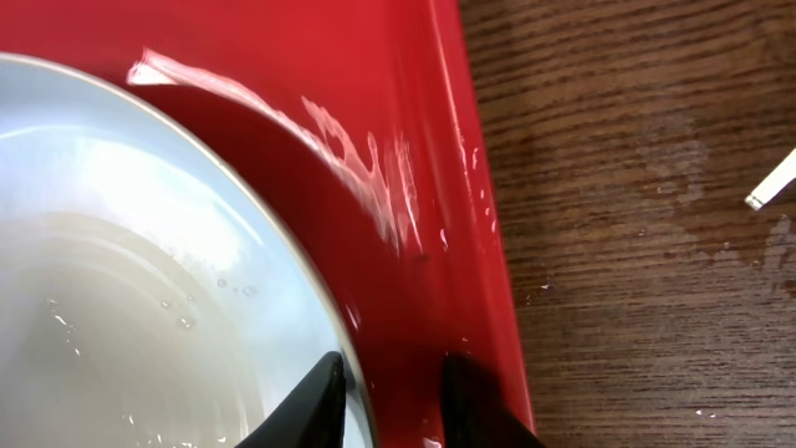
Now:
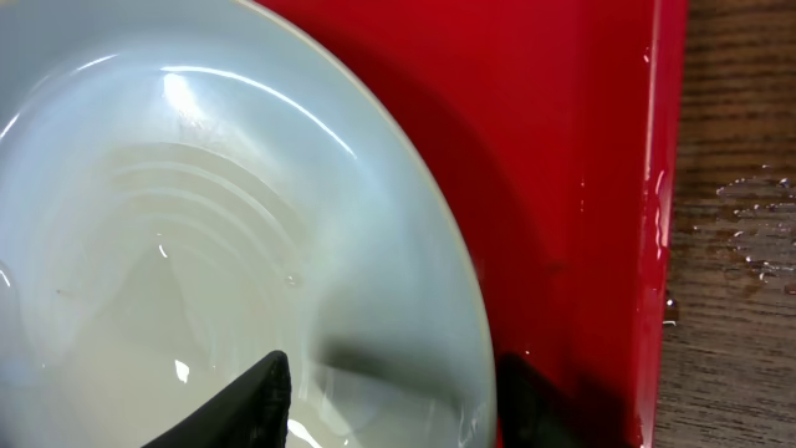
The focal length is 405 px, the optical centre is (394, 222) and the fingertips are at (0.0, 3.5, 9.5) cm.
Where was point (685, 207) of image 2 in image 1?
[528, 175]
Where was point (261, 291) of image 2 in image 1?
[160, 340]
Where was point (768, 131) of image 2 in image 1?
[579, 91]
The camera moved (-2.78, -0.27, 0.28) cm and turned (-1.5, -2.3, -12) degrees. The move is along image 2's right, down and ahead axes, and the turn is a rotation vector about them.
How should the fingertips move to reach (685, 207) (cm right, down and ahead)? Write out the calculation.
In image 1: (528, 175)
Lens distortion: small
With the camera's turn undone = (528, 175) rotated by (1.5, 2.3, 12) degrees = (555, 195)
Disparity in x = 555 - 685 = -130 px
Pixels from centre = 555 - 394 = 161 px
Depth = (focal length * move right - pixels from centre * move ahead) / disparity = (405 * (-2.78) - 161 * 0.28) / (-130) = (-1125.9 - 45.08) / (-130) = -1170.98 / (-130) = 9.0 cm
Right of the camera = (x - centre x) * depth / focal length = (685 - 394) * 9.0 / 405 = 6.5 cm
Down from the camera = (y - centre y) * depth / focal length = (207 - 222) * 9.0 / 405 = -0.3 cm
Offset = (right, down, depth) - fingertips = (6.5, -0.3, 9.0) - (0.0, 3.5, 9.5) = (6.5, -3.8, -0.5) cm
Between the fingers? no
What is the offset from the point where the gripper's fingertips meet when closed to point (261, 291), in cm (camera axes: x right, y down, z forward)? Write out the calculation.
In image 1: (160, 340)
Lens distortion: small
With the camera's turn undone = (160, 340) rotated by (1.5, 2.3, 12) degrees = (165, 278)
Disparity in x = 165 - 261 = -96 px
Pixels from centre = 165 - 394 = -229 px
Depth = (focal length * move right - pixels from centre * move ahead) / disparity = (405 * (-2.78) - (-229) * 0.28) / (-96) = (-1125.9 - (-64.12)) / (-96) = -1061.78 / (-96) = 11.1 cm
Right of the camera = (x - centre x) * depth / focal length = (261 - 394) * 11.1 / 405 = -3.6 cm
Down from the camera = (y - centre y) * depth / focal length = (291 - 222) * 11.1 / 405 = 1.9 cm
Offset = (right, down, depth) - fingertips = (-3.6, 1.9, 11.1) - (0.0, 3.5, 9.5) = (-3.6, -1.6, 1.6) cm
Between the fingers? no
